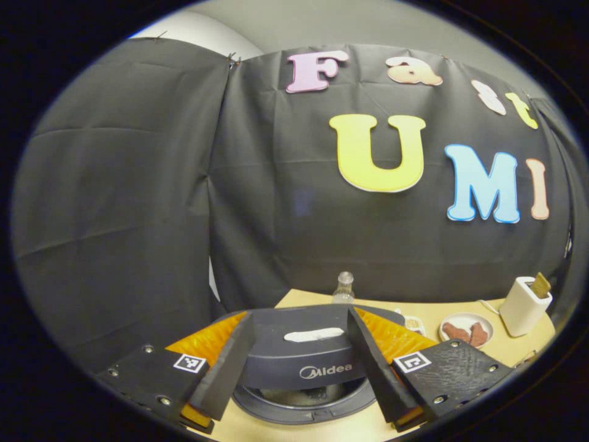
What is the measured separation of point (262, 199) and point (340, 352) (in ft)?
2.333

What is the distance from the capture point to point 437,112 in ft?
1.617

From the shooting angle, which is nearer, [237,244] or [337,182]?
[337,182]

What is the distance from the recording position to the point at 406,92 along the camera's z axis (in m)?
0.525

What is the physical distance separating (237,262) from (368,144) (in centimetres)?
77.1

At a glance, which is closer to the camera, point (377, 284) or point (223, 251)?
point (377, 284)

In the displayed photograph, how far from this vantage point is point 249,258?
0.840 metres

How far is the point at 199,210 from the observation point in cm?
79.4

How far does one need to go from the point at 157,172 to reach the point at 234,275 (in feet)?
2.049

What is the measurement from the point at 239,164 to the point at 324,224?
1.494 ft

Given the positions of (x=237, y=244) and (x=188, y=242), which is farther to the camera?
(x=237, y=244)

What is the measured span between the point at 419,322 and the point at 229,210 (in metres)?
0.884

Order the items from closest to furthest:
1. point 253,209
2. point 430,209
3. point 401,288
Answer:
point 430,209 < point 401,288 < point 253,209

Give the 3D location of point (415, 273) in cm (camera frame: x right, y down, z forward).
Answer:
(44.5, 22.0, 60.0)

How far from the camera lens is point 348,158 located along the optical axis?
637mm

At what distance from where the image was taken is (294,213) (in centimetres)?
73.8

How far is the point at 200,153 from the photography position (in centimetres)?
78.4

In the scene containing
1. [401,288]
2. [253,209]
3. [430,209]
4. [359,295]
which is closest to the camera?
[430,209]

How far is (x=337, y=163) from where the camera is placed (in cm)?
65.8

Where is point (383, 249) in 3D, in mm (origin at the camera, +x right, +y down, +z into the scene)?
(314, 115, 638)

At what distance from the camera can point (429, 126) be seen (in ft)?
1.706

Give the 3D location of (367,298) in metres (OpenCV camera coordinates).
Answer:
(0.284, 0.345, 0.679)

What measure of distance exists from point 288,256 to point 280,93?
0.837 meters
